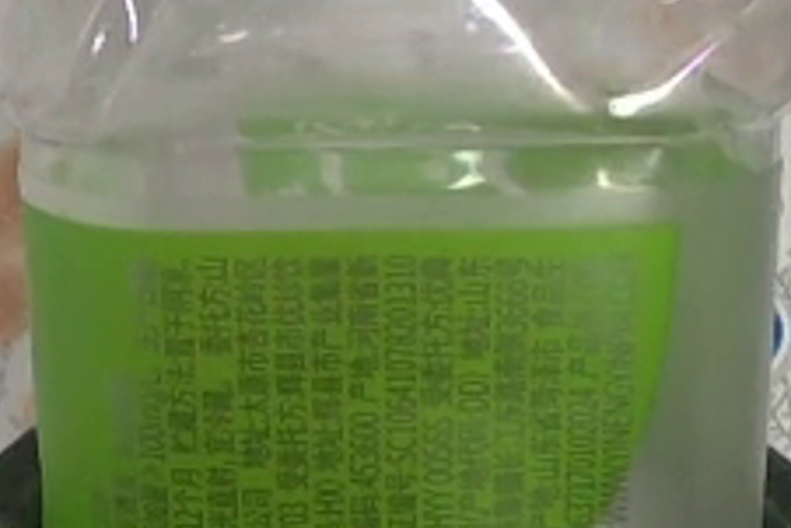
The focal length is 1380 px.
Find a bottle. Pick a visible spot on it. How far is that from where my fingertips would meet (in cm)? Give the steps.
Where the fingertips would meet: pixel (404, 406), depth ~ 14.9 cm
Bottle: pixel (407, 92), depth ~ 7.8 cm
Ahead = object depth - fingertip depth = 7.8 - 14.9 = -7.1 cm
Right of the fingertips ~ 0.0 cm
Down from the fingertips ~ -2.7 cm
Straight-line distance = sqrt(ahead**2 + right**2 + down**2) = sqrt((-7.1)**2 + 0.0**2 + (-2.7)**2) = 7.6 cm
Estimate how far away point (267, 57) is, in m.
0.079
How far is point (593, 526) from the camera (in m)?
0.082
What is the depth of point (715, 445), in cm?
8.5
